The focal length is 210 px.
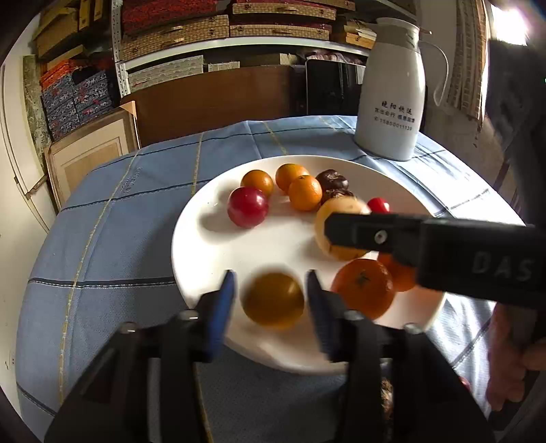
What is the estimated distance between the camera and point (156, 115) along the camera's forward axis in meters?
0.812

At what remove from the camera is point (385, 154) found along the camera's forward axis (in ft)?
1.153

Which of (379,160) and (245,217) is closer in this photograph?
(245,217)

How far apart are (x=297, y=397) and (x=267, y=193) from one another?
19.2 cm

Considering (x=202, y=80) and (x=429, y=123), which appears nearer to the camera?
(x=202, y=80)

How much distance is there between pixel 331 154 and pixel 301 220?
0.198 m

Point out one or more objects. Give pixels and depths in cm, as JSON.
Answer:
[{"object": "white jug", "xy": [392, 92], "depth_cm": 27.3}, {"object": "yellow-orange fruit", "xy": [273, 300], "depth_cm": 10.1}, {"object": "white plate", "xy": [204, 239], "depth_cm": 18.4}]

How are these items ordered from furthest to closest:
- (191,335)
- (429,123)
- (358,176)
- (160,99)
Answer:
(429,123) > (160,99) > (358,176) > (191,335)

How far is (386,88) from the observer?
10.82 inches

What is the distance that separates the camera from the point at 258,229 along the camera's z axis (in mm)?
208

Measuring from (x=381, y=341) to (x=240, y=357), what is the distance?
104mm

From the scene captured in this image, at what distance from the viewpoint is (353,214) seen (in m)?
0.103

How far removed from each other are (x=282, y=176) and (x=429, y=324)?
0.671ft

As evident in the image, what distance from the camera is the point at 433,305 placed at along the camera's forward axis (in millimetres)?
107

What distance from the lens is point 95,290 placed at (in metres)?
0.157

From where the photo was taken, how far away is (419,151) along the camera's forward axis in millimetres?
390

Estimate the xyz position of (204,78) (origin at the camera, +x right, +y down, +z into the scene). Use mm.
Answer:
(-313, -692, 789)

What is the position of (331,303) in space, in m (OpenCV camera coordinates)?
(0.027, 0.035, 0.086)
